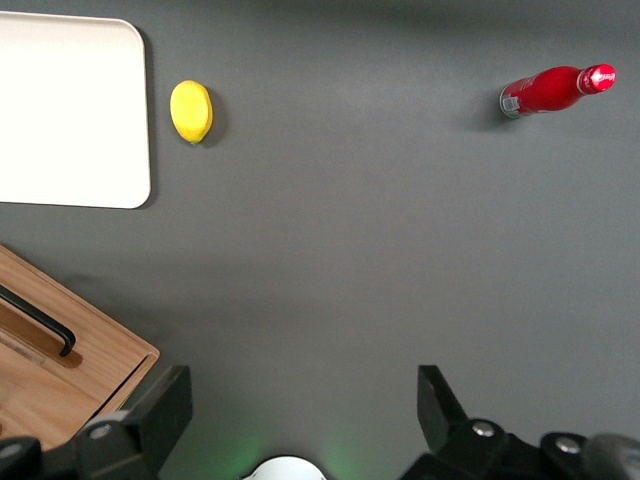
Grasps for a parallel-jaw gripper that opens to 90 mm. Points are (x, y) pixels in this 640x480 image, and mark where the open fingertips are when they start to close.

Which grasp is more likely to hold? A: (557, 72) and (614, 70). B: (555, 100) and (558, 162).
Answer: A

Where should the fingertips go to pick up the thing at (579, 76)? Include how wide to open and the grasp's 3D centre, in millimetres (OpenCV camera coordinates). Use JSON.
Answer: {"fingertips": [[576, 115], [579, 49]], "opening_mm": 69, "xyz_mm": [282, -175, 424]}

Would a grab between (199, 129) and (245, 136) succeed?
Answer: No

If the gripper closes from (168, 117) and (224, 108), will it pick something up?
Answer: Yes

